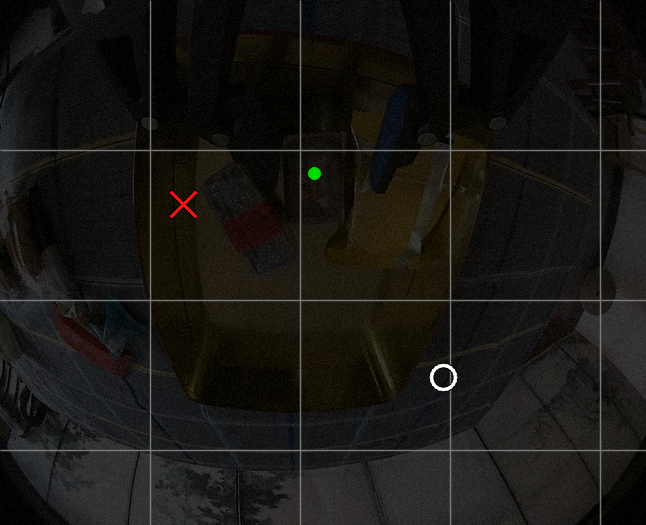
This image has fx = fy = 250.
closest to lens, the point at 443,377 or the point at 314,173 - The point at 314,173.
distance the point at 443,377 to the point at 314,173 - 30cm.
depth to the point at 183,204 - 14cm.
